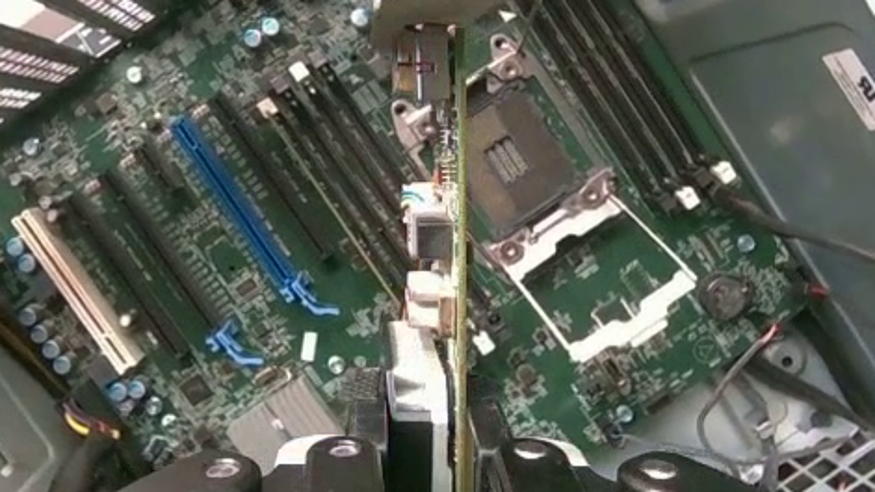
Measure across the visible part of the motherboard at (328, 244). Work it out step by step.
Physical span ≈ 30.7 cm
Edges: (104, 396), (647, 28)
Span in the image = √((647 − 104)² + (396 − 28)²) = 656 px
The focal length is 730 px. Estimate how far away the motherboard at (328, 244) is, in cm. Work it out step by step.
Distance = focal length × physical span / span in the image = 730 × 30.7 / 656 = 34.2 cm
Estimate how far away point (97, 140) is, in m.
0.339
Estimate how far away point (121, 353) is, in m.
0.329
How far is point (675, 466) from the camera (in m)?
0.102
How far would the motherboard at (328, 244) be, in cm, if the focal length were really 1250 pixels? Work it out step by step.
Distance = focal length × physical span / span in the image = 1250 × 30.7 / 656 = 58.5 cm
